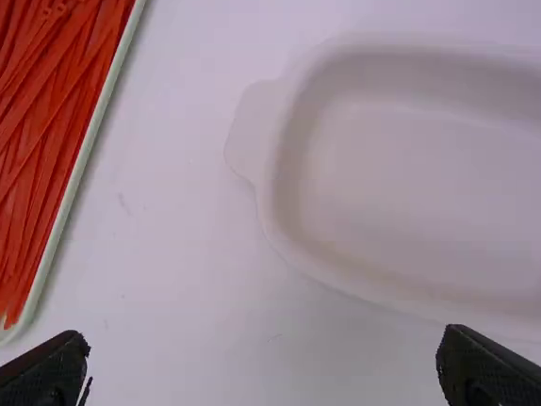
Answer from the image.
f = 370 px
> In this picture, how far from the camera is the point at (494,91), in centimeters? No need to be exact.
The depth is 22 cm.
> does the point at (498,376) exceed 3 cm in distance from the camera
Yes
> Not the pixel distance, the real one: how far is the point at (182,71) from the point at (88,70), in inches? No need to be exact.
My estimate is 3 in.
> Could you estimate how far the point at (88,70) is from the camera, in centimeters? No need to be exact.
The depth is 27 cm.
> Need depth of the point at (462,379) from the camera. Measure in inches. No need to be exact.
The point at (462,379) sits about 3 in away.
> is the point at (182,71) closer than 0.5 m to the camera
Yes
